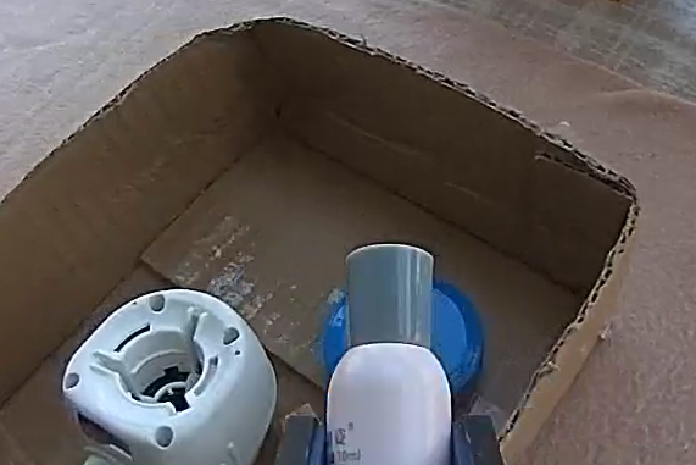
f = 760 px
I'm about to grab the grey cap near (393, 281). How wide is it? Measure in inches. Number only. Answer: 0.6
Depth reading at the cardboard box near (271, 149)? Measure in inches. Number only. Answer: 12.0
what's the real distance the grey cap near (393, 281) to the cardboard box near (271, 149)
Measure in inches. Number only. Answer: 7.6
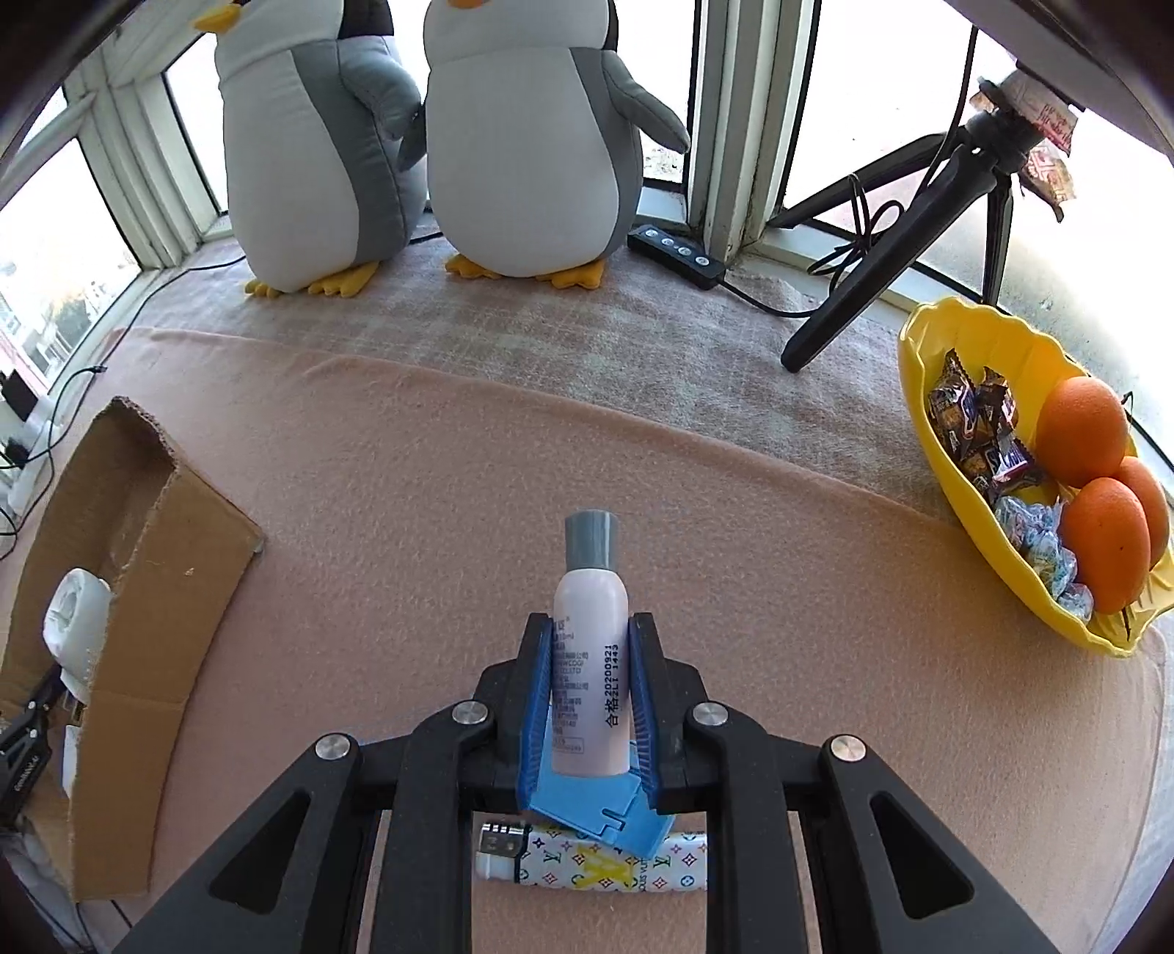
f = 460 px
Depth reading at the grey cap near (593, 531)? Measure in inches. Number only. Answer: 4.9
